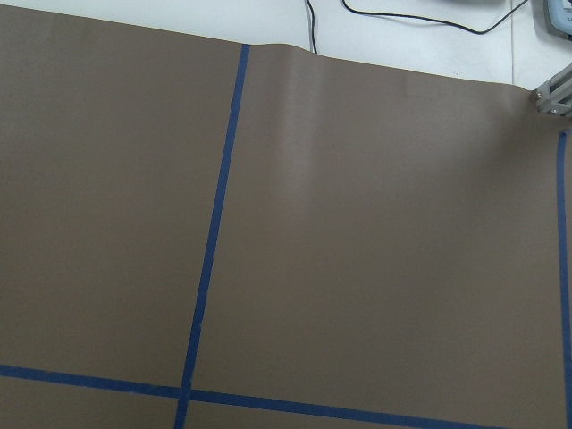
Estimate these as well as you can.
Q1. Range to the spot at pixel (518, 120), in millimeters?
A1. 509 mm

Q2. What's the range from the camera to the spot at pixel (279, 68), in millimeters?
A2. 501 mm

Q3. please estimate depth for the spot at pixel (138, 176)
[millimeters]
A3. 456 mm

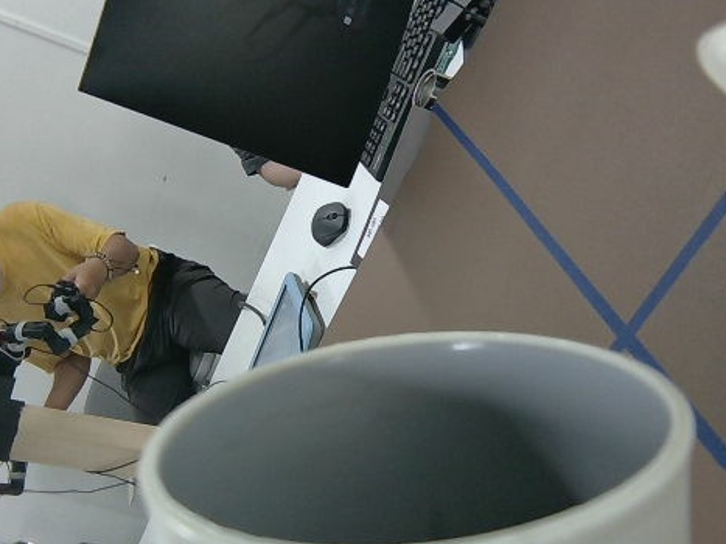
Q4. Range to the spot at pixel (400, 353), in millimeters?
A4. 144 mm

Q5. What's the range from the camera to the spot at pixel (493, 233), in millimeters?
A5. 616 mm

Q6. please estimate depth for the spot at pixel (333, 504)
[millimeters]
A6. 146 mm

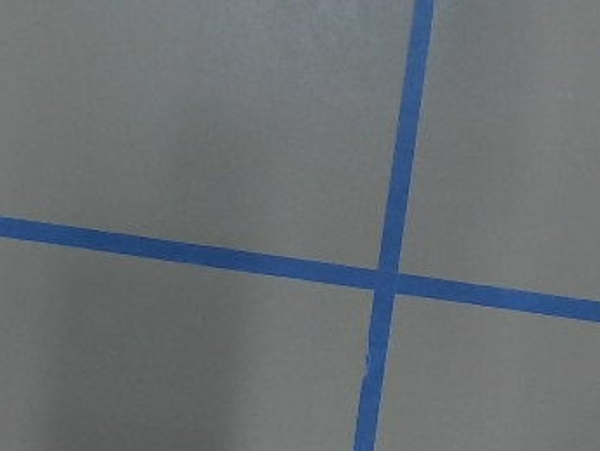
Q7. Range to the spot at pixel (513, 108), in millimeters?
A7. 404 mm

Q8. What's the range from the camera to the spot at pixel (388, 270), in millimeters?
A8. 394 mm

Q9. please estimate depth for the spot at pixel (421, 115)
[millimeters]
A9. 403 mm

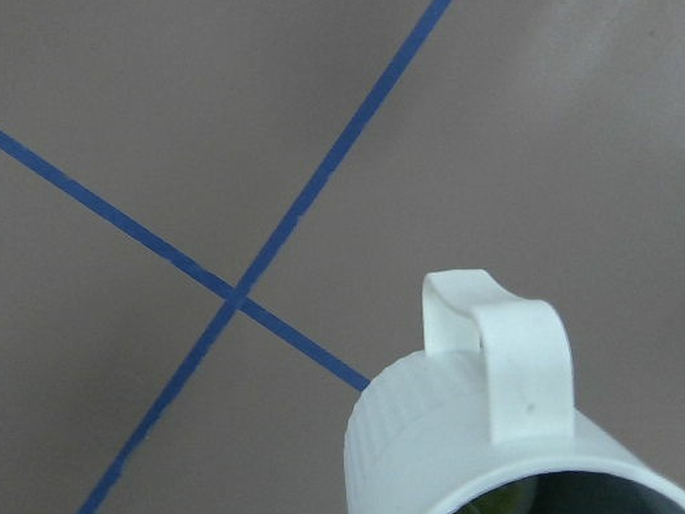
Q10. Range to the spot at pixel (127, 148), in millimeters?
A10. 382 mm

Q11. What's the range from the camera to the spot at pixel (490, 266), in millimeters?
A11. 396 mm

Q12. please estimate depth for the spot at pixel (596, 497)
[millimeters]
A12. 182 mm

